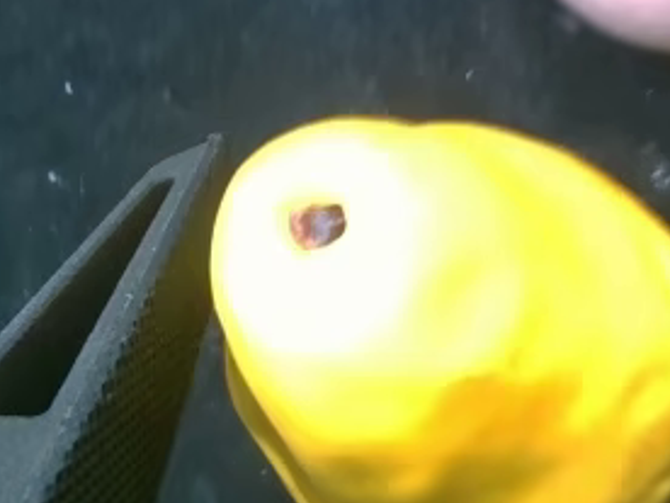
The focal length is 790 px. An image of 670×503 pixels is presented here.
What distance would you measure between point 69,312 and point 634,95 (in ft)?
0.364

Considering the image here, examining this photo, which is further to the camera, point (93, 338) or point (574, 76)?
point (574, 76)

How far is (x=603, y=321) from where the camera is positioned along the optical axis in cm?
8.4

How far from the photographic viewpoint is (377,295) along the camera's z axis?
70mm

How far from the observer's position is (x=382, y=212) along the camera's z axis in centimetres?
7.1

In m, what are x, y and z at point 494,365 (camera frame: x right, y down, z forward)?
(0.015, 0.011, 0.074)

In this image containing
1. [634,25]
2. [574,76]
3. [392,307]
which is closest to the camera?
[392,307]

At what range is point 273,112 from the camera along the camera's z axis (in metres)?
0.163

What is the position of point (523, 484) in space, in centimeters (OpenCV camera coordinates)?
(2.0, 2.5, 8.4)

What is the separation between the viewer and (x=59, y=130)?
170 mm

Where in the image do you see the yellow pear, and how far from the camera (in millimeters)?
(464, 370), 73 millimeters

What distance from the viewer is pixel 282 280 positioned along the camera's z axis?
7.3 centimetres

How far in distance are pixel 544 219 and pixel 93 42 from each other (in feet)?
0.402

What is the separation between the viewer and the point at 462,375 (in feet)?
0.239

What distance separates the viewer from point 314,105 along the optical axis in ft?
0.530

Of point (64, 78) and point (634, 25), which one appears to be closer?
point (634, 25)

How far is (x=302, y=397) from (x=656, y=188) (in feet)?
0.325

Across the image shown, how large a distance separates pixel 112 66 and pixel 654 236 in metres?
0.119
